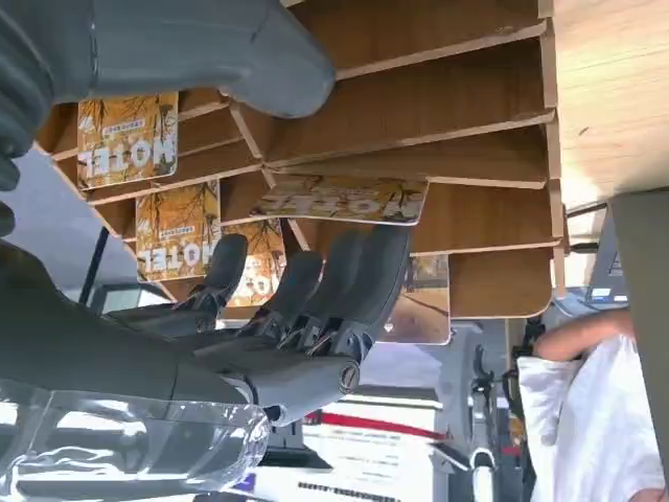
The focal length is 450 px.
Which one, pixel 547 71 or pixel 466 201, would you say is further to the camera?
pixel 466 201

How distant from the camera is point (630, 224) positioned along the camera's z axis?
0.328 metres

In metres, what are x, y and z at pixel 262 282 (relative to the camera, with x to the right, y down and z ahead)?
(-0.036, 0.016, 0.225)

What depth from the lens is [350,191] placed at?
0.494 ft

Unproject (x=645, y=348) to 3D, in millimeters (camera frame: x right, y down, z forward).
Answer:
(180, 57, 264)

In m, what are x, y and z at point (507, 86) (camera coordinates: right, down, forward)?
(0.053, -0.051, 0.141)

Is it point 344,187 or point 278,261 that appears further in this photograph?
point 278,261

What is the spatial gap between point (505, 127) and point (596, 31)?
11.9 centimetres

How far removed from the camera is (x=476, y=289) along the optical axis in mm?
199

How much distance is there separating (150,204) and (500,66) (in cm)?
16.3

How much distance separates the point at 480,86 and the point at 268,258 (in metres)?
0.125

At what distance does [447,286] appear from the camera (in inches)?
7.55

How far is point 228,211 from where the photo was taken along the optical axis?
0.198 m

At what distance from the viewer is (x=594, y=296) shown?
0.521m

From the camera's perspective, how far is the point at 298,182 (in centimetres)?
16.0

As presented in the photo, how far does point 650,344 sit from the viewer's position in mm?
265

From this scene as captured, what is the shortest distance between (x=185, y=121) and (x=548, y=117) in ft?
0.447

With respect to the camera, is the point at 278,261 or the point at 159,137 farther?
the point at 278,261

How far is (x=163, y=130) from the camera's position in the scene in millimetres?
163

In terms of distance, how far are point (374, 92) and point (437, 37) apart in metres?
0.034

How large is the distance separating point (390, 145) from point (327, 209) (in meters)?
0.031
